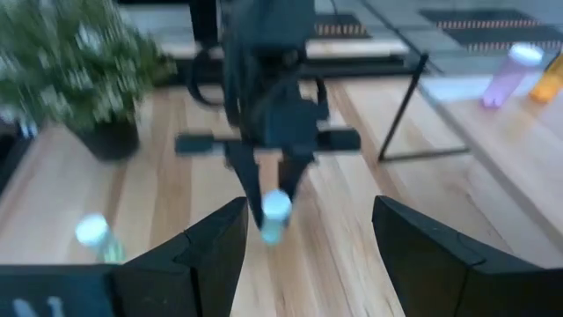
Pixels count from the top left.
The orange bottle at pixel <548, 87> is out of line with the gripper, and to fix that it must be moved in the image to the left.
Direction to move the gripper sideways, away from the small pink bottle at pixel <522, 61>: left.
